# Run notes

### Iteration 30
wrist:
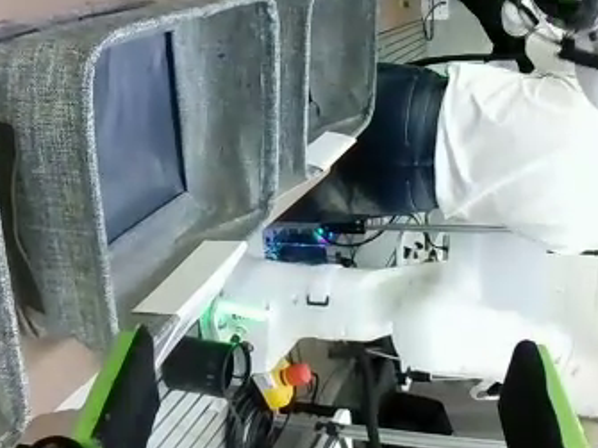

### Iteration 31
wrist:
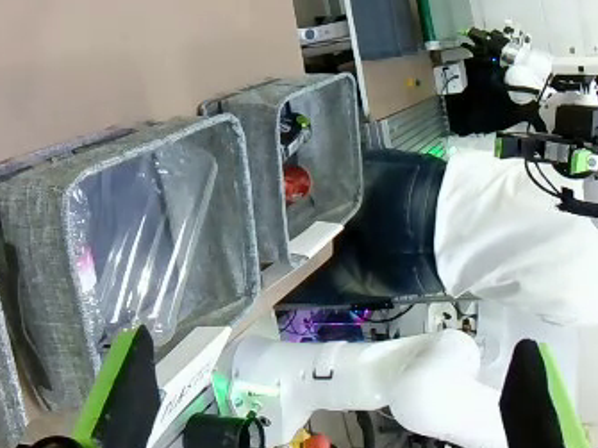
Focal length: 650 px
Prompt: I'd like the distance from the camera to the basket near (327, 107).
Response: 101.4 cm.

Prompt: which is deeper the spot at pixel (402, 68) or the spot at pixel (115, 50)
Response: The spot at pixel (402, 68).

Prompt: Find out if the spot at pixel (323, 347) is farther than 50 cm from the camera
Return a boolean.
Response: True

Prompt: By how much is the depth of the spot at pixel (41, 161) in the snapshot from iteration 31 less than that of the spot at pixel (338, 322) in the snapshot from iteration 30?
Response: 37.9 cm.

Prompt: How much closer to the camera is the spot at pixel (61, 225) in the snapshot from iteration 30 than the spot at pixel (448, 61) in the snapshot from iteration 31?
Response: 228.4 cm.

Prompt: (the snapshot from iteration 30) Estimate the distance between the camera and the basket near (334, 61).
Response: 93.0 cm.

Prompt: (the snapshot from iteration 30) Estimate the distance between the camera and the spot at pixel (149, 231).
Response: 57.2 cm.

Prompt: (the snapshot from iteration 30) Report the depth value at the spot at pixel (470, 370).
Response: 82.5 cm.

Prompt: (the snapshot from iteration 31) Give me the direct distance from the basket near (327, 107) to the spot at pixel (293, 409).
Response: 49.2 cm.

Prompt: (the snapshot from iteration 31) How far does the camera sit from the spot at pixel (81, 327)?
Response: 46.5 cm.

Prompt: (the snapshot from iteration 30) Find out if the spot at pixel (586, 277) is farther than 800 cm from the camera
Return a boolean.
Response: False

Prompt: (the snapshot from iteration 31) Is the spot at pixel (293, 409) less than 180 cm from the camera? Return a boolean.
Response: True

